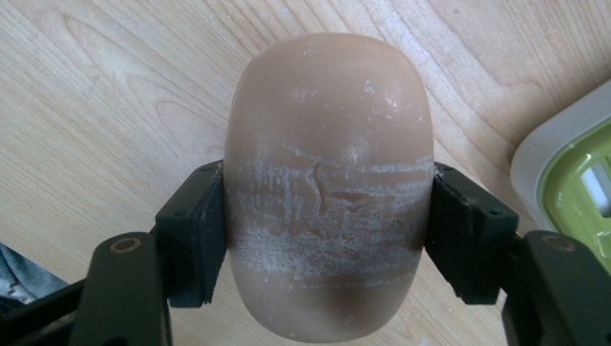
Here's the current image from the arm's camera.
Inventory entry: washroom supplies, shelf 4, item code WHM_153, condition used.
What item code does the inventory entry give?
WHM_153
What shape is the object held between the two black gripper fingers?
A rounded oval
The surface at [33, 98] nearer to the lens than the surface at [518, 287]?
no
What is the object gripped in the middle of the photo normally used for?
Washing hands or skin
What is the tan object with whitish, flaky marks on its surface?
It is a used bar of soap.
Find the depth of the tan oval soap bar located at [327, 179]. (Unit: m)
roughly 0.071 meters
